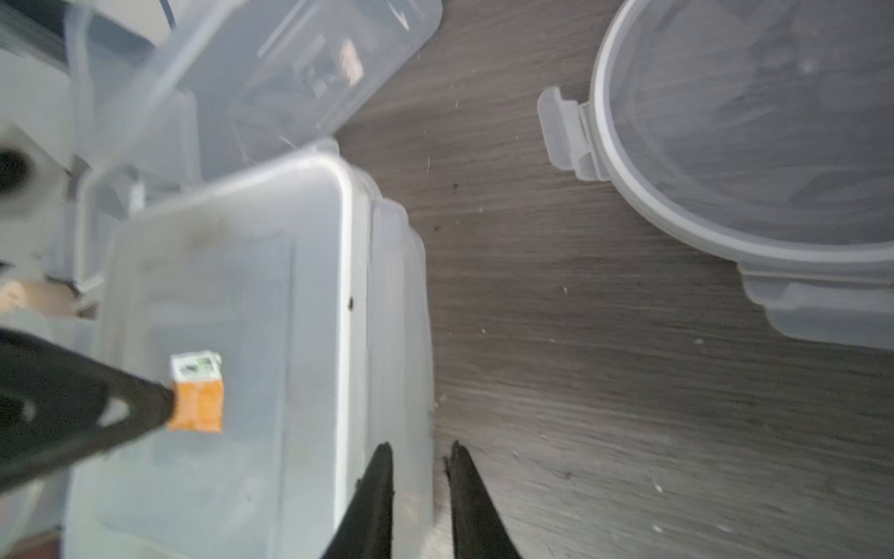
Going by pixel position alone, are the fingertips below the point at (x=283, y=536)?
No.
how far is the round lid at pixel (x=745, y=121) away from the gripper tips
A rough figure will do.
Looks like 7 inches.
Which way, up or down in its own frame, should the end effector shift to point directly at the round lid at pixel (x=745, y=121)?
Go up.
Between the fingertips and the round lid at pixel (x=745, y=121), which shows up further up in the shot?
In the shot, the round lid at pixel (x=745, y=121) appears further up.
